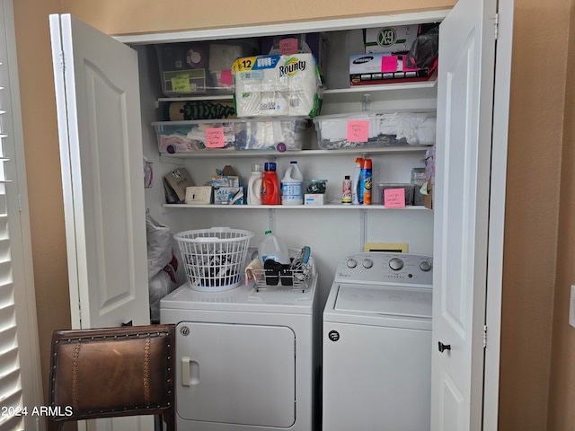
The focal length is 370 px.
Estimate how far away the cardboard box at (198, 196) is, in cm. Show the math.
Edges: (185, 195), (212, 195)
Actual size ≈ 16.6 cm
Size in pixels = 212 - 185 = 27 px
Depth = focal length × actual size / size in pixels = 370 × 16.6 / 27 = 227.5 cm
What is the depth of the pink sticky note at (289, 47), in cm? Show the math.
Edges: (279, 46), (298, 46)
Actual size ≈ 10.5 cm
Size in pixels = 298 - 279 = 19 px
Depth = focal length × actual size / size in pixels = 370 × 10.5 / 19 = 204.5 cm
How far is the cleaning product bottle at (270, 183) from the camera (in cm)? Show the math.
Edges: (269, 161), (271, 205)
Actual size ≈ 25.9 cm
Size in pixels = √((271 - 269)² + (205 - 161)²) = 44 px
Depth = focal length × actual size / size in pixels = 370 × 25.9 / 44 = 217.8 cm
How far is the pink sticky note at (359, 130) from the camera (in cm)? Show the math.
Edges: (358, 119), (358, 142)
Actual size ≈ 12.2 cm
Size in pixels = 142 - 119 = 23 px
Depth = focal length × actual size / size in pixels = 370 × 12.2 / 23 = 196.3 cm
